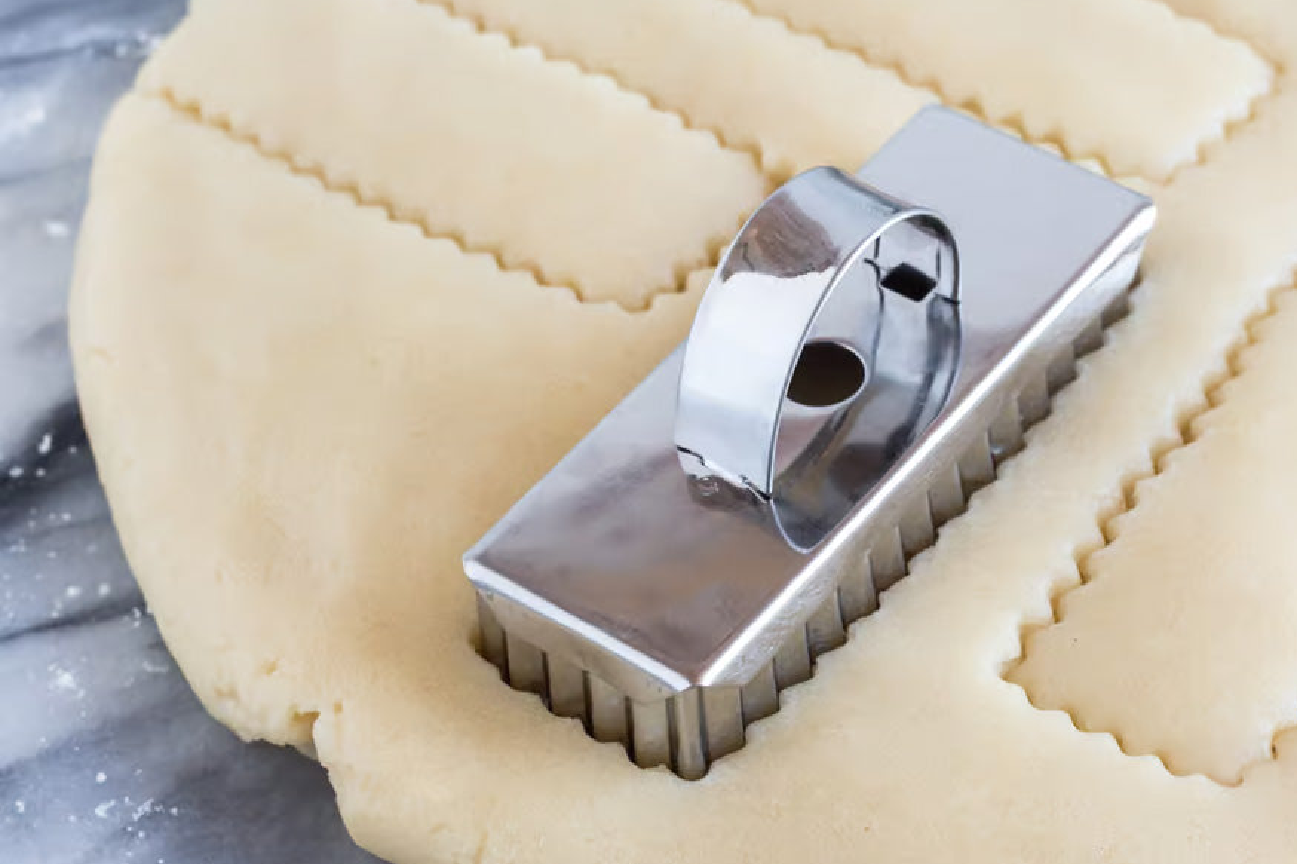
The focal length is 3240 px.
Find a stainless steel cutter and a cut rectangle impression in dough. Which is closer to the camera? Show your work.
Stainless steel cutter: pixel (805, 434), depth ≈ 32.0 cm
Cut rectangle impression in dough: pixel (947, 8), depth ≈ 38.1 cm
Compare the depths: 32.0 < 38.1
Answer: stainless steel cutter
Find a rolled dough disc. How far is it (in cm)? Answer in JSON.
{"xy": [1158, 545], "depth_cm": 32.7}
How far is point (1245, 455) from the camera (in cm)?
33.3
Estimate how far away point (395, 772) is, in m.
0.315
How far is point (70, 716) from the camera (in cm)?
33.4
